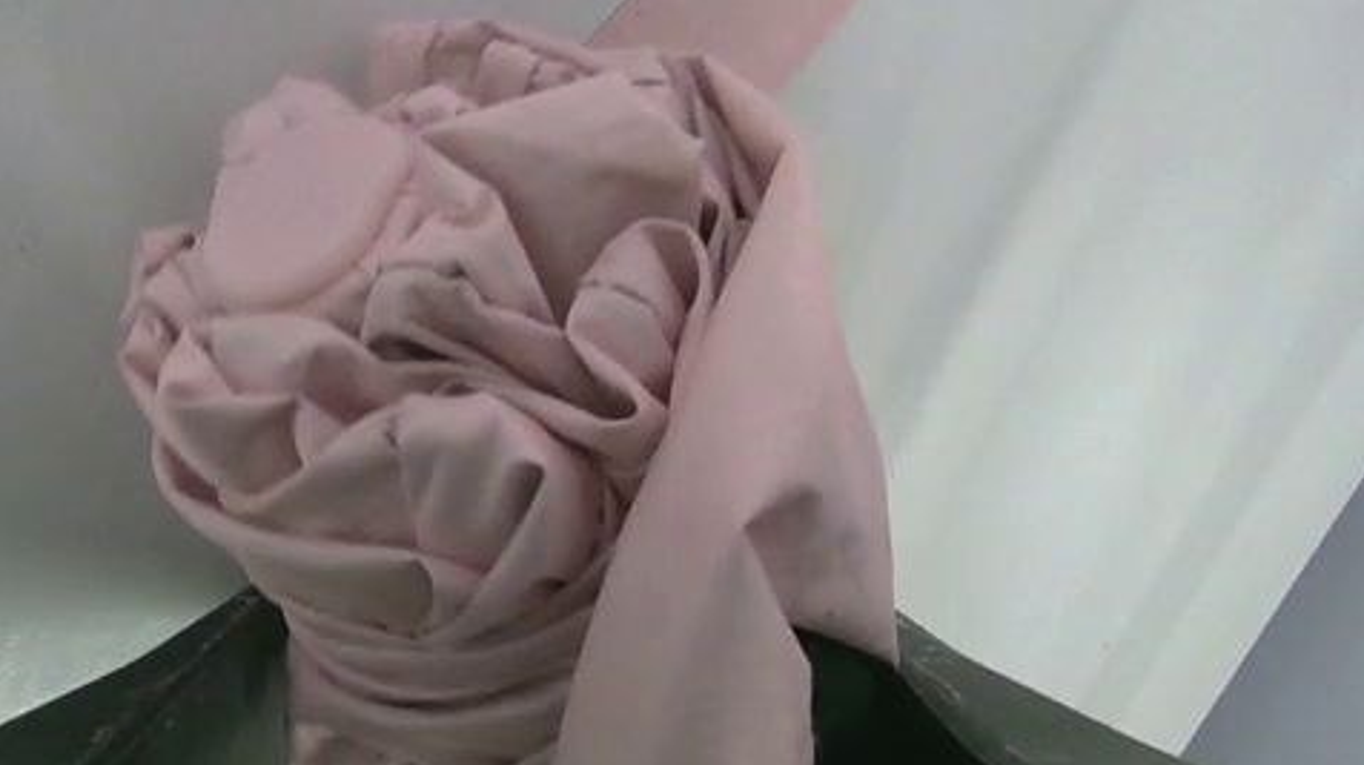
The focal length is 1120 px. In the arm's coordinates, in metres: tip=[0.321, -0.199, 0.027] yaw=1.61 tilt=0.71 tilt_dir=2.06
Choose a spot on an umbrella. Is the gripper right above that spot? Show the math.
Umbrella: at (462, 456)
Where the gripper would land: (452, 520)
Gap right in the picture ≈ -0.025 m
Gap up in the picture ≈ 0.045 m
Picture right, in the arm's axes = (cos(yaw), sin(yaw)) = (cos(1.61), sin(1.61)) = (-0.039, 0.999)
Picture up, in the arm's axes = (-sin(yaw), cos(yaw)) = (-0.999, -0.039)
Move = gap right · picture right + gap up · picture up = -0.025 · (-0.039, 0.999) + 0.045 · (-0.999, -0.039) = (-0.044, -0.027) m
Target = tip + move = (0.321, -0.199) + (-0.044, -0.027) = (0.277, -0.226) m
Length of the move = √((-0.044)² + (-0.027)²) = 0.052 m
Lined up (within 0.02 m)? 0.052 ≥ 0.02, so no
